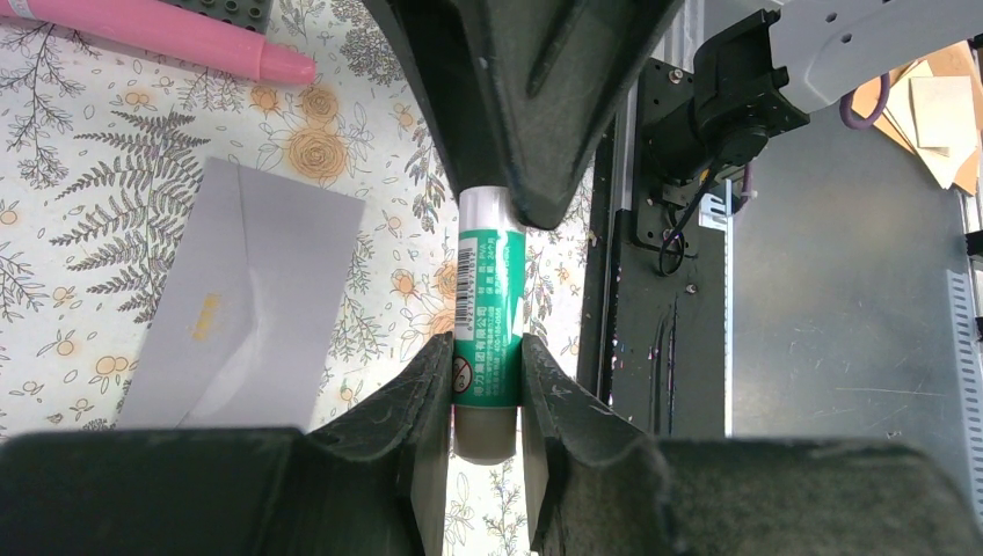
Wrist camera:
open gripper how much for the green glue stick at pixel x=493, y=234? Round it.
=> 2 cm
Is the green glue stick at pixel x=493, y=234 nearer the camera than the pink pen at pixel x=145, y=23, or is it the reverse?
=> the green glue stick
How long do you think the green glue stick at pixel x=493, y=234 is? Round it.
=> 7 cm
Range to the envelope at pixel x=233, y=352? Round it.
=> 33 cm
